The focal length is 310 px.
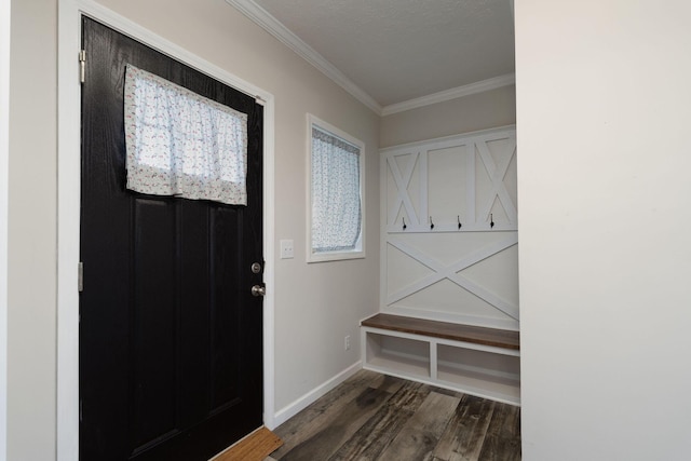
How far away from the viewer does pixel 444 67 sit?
8.38 ft

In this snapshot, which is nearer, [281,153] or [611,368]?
[611,368]

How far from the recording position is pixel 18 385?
104 cm

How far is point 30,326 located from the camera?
1.08m

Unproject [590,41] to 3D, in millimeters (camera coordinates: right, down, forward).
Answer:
(920, -711, 1156)

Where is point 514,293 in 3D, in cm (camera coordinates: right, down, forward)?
(144, 54, 263)

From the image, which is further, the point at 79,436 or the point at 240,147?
the point at 240,147

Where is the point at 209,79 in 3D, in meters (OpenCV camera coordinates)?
(-0.73, -0.81, 1.65)

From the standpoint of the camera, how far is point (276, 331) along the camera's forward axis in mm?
2010

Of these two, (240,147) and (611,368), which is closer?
(611,368)

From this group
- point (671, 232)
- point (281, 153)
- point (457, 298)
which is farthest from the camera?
point (457, 298)

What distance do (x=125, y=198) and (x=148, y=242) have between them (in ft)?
0.70

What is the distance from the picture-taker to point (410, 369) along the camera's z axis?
2.88m

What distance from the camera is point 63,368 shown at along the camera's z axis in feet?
3.70

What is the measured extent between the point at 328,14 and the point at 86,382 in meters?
2.27

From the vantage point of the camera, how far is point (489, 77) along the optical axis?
107 inches

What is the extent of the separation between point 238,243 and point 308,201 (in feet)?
2.24

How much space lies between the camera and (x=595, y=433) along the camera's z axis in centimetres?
113

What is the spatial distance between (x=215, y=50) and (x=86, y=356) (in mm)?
1577

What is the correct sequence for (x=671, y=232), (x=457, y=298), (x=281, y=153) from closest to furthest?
(x=671, y=232)
(x=281, y=153)
(x=457, y=298)

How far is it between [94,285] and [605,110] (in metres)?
2.06

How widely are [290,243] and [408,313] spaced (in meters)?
1.61

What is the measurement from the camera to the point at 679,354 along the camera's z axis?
1.03 metres
